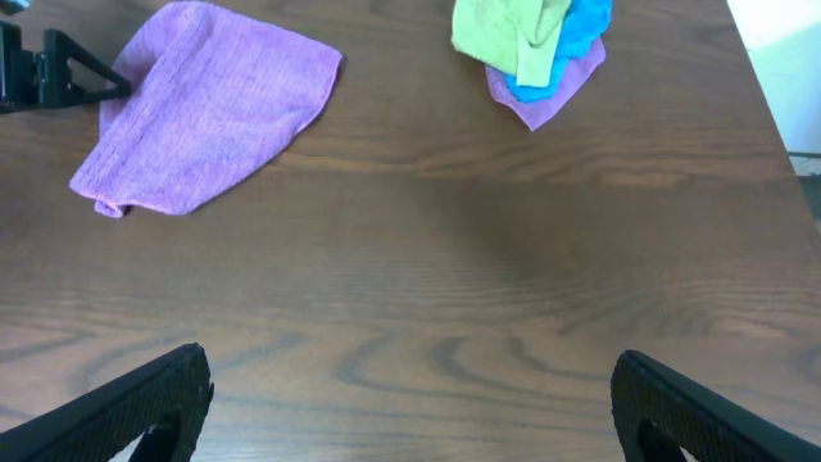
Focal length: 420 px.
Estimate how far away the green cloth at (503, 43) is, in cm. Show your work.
Actual span ≈ 12.7 cm
Opposite edges: (453, 43), (557, 43)
Span in the image = 557 − 453 = 104 px
Distance from the camera = focal length × actual span ÷ span in the image = 420 × 12.7 ÷ 104 = 51.3 cm
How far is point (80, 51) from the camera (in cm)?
37.3
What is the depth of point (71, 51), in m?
0.37
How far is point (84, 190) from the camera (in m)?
0.42
